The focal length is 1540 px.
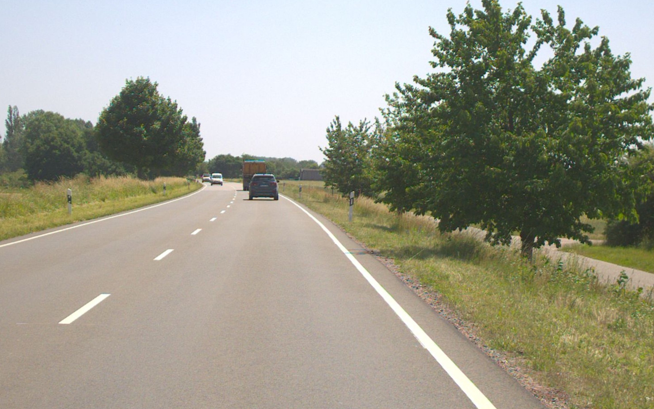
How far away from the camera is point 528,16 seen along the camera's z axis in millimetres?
32269

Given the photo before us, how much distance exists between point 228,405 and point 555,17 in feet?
78.4

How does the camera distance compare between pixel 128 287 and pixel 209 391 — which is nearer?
pixel 209 391

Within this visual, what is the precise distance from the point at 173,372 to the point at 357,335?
318 cm

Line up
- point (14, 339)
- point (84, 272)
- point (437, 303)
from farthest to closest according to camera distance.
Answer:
point (84, 272)
point (437, 303)
point (14, 339)

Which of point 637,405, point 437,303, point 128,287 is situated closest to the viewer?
point 637,405

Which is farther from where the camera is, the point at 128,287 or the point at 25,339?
the point at 128,287

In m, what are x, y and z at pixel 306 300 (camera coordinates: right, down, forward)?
(-0.25, 1.16, 18.77)

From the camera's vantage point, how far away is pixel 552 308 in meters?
19.5

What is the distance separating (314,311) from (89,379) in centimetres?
598

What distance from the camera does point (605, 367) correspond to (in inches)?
512

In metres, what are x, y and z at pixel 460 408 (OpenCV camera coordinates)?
(0.88, 1.33, 10.13)

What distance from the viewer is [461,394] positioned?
1076 centimetres

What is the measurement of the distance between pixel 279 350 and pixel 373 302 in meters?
5.02

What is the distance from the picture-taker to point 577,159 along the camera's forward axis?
30.7 metres

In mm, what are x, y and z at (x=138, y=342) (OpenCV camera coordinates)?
(-1694, 1236, 13796)

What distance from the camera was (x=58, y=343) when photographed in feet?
45.1

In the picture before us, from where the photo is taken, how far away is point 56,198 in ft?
183

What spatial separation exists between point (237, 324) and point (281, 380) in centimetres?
421

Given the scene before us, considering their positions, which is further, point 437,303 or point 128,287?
point 128,287

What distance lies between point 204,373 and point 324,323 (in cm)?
387

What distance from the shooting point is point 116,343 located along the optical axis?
45.0 ft

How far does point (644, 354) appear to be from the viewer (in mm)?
14824
